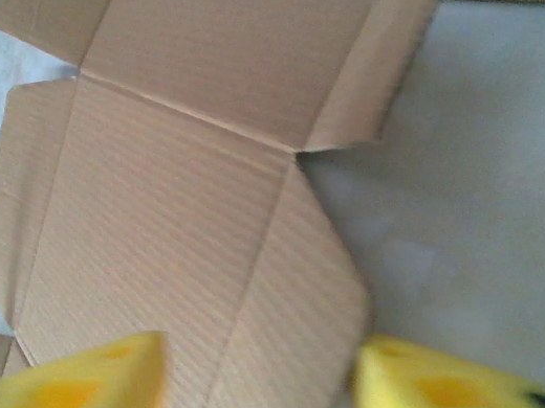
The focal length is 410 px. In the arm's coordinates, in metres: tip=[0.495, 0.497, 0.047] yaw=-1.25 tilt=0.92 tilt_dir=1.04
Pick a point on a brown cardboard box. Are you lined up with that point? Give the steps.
Brown cardboard box: at (152, 204)
Where the gripper would land, going straight down: (317, 338)
Error right in the image ~ -0.073 m
Error up in the image ~ 0.045 m
Image right, in the arm's axes = (cos(yaw), sin(yaw)) = (cos(-1.25), sin(-1.25)) = (0.315, -0.949)
Image up, in the arm's axes = (-sin(yaw), cos(yaw)) = (0.949, 0.315)
Move = error right * image right + error up * image up = -0.073 * (0.315, -0.949) + 0.045 * (0.949, 0.315) = (0.020, 0.083) m
Goal = tip + move = (0.495, 0.497) + (0.020, 0.083) = (0.515, 0.580) m
Distance to move = sqrt(0.020**2 + 0.083**2) = 0.085 m
Lined up (within 0.02 m)? 0.085 >= 0.02, so no
